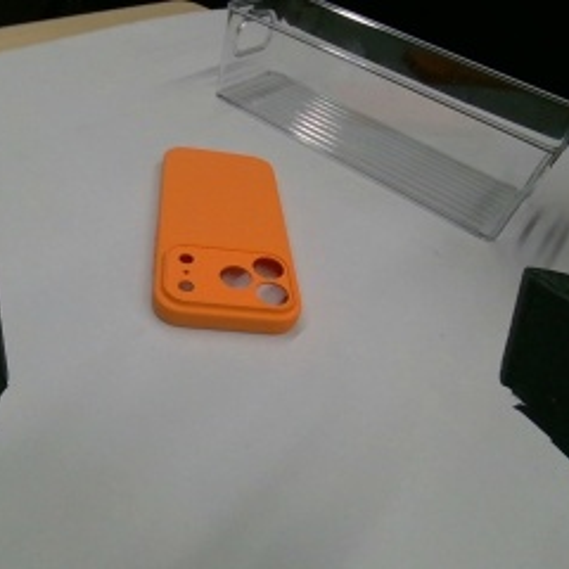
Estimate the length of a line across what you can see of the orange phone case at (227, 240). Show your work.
True span ≈ 7.3 cm
Edges: (157, 235), (287, 245)
Apparent span = √((287 - 157)² + (245 - 235)²) = 130 px
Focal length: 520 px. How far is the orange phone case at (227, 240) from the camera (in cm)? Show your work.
Depth = focal length · true span / apparent span = 520 · 7.3 / 130 = 29.2 cm
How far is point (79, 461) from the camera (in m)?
0.195
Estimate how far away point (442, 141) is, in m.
0.446
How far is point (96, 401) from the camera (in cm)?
21.5
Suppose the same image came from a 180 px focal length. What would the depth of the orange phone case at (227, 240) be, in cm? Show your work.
Depth = focal length · true span / apparent span = 180 · 7.3 / 130 = 10.1 cm
